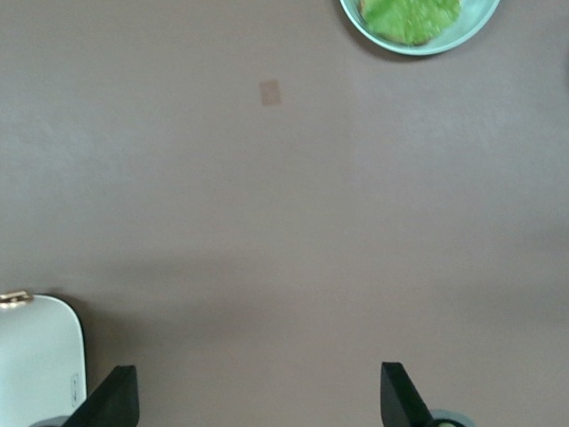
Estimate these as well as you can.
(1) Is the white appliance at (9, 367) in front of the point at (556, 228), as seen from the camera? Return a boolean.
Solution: True
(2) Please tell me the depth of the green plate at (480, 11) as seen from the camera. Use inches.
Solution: Around 19.1 in.
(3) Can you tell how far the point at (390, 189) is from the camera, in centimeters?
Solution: Around 52.1 cm.
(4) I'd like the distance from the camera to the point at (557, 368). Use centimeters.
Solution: Around 52.6 cm.
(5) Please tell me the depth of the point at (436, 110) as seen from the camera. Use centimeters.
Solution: Around 51.1 cm.
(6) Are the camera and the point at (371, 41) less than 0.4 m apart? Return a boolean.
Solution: False
